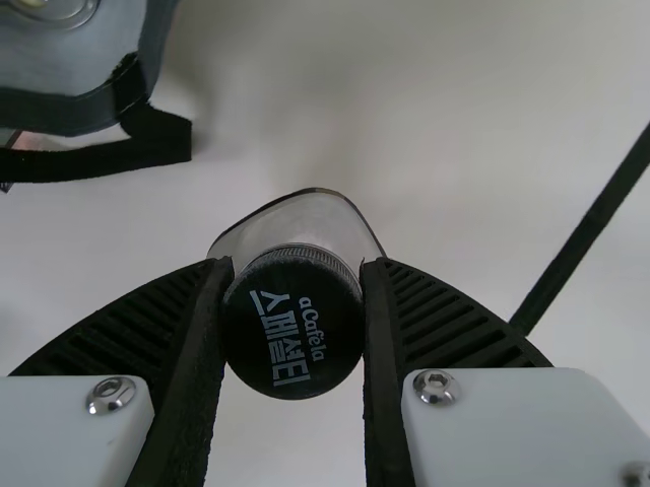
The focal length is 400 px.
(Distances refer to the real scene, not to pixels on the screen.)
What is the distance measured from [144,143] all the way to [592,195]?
1.156 ft

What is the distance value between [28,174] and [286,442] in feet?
0.939

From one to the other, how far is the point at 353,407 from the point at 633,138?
30.6 centimetres

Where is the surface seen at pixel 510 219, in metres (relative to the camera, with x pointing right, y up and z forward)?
(0.145, 0.018, 0.311)

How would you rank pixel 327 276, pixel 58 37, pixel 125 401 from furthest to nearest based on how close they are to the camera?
pixel 58 37
pixel 327 276
pixel 125 401

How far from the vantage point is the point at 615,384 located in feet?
1.032

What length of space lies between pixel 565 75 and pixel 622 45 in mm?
50

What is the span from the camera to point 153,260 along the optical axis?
309 mm

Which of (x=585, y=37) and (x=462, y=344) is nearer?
(x=462, y=344)

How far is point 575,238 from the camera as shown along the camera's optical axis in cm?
31.2

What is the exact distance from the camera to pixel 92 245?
309 millimetres

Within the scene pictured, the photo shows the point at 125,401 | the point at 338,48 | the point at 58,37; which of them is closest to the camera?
the point at 125,401

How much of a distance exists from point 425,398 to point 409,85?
0.292 meters

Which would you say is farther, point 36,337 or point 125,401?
point 36,337

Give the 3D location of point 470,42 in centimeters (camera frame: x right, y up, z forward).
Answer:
(11.3, 15.7, 30.9)

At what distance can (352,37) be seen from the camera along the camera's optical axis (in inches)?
12.14

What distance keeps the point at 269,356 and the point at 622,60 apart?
36.5 cm

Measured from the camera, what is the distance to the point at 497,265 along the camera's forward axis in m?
0.312

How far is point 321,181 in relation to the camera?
1.016ft

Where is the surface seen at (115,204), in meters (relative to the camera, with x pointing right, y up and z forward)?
(-0.164, 0.030, 0.309)

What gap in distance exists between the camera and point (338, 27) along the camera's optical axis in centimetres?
30.8

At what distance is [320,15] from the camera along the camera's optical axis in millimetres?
308
